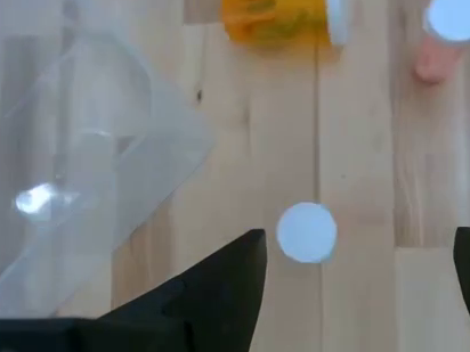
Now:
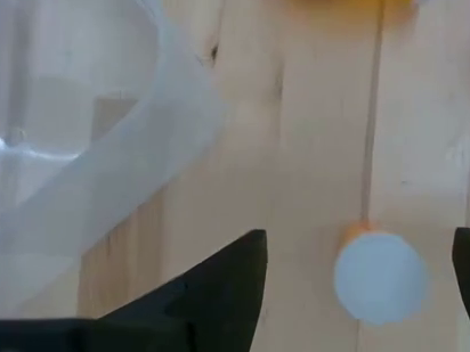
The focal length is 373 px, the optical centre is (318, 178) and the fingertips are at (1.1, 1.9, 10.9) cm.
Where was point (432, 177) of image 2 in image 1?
[365, 171]
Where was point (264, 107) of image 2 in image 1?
[237, 132]
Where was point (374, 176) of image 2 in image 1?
[322, 173]
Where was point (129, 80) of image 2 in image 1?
[138, 124]
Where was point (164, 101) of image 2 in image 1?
[164, 135]
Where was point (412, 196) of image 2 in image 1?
[351, 186]
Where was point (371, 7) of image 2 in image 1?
[309, 53]
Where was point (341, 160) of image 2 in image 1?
[296, 164]
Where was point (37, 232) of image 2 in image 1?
[76, 240]
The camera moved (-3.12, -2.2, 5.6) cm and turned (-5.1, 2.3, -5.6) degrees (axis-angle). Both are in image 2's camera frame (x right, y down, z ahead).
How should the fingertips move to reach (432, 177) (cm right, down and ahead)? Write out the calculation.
Same point in image 1: (365, 171)
Lens distortion: small
Without the rotation = (365, 171) rotated by (5.1, -2.3, 5.6) degrees = (352, 142)
Shift in x = 352 − 432 = -80 px
Pixels from centre = 352 − 318 = 34 px
Depth = (focal length × move right − pixels from centre × move ahead) / shift = (373 × (-3.12) − 34 × 5.6) / (-80) = (-1163.76 − 190.4) / (-80) = -1354.16 / (-80) = 16.9 cm
Right of the camera = (x − centre x) × depth / focal length = (432 − 318) × 16.9 / 373 = 5.2 cm
Down from the camera = (y − centre y) × depth / focal length = (177 − 178) × 16.9 / 373 = 0.0 cm
Offset = (right, down, depth) − fingertips = (5.2, 0.0, 16.9) − (1.1, 1.9, 10.9) = (4.1, -1.9, 6.0) cm
Is that point where the fingertips would close? no
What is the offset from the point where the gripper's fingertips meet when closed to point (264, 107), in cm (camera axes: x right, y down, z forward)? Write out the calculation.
Same point in image 1: (237, 132)
Lens distortion: small
Without the rotation = (237, 132) rotated by (5.1, -2.3, 5.6) degrees = (226, 89)
Shift in x = 226 − 264 = -38 px
Pixels from centre = 226 − 318 = -92 px
Depth = (focal length × move right − pixels from centre × move ahead) / shift = (373 × (-3.12) − (-92) × 5.6) / (-38) = (-1163.76 − (-515.2)) / (-38) = -648.56 / (-38) = 17.1 cm
Right of the camera = (x − centre x) × depth / focal length = (264 − 318) × 17.1 / 373 = -2.5 cm
Down from the camera = (y − centre y) × depth / focal length = (107 − 178) × 17.1 / 373 = -3.3 cm
Offset = (right, down, depth) − fingertips = (-2.5, -3.3, 17.1) − (1.1, 1.9, 10.9) = (-3.6, -5.2, 6.2) cm
Is that point where the fingertips would close? no
